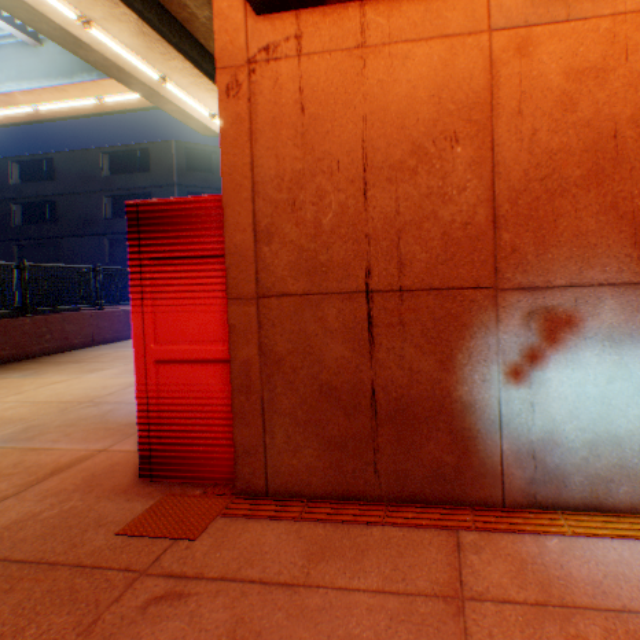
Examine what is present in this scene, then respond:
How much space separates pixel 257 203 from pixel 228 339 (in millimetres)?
966

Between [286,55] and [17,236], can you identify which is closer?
[286,55]

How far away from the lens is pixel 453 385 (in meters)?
2.61

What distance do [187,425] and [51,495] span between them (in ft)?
3.30

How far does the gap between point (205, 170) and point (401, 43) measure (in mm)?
31745

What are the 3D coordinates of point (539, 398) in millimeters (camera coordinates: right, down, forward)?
(1285, 456, 2486)

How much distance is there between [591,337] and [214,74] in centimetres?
1062

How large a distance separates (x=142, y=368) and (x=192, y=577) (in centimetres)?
158

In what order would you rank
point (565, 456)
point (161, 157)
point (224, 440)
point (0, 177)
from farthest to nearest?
point (0, 177) > point (161, 157) > point (224, 440) > point (565, 456)

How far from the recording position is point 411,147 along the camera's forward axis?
2549 mm

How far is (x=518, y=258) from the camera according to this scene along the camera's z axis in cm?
245

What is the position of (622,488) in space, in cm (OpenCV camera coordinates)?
(173, 95, 241)

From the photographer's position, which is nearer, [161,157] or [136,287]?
[136,287]

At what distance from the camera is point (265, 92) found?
9.04 ft

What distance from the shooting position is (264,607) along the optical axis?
1984mm

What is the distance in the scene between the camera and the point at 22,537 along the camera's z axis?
2.75 metres

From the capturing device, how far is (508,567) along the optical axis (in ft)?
6.80

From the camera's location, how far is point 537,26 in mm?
2306

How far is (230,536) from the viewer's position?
2565 mm

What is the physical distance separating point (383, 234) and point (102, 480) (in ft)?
8.99

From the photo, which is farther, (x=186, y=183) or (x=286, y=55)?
(x=186, y=183)

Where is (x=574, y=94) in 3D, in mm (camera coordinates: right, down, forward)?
(1439, -1277, 2287)

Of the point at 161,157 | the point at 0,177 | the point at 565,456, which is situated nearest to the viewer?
the point at 565,456
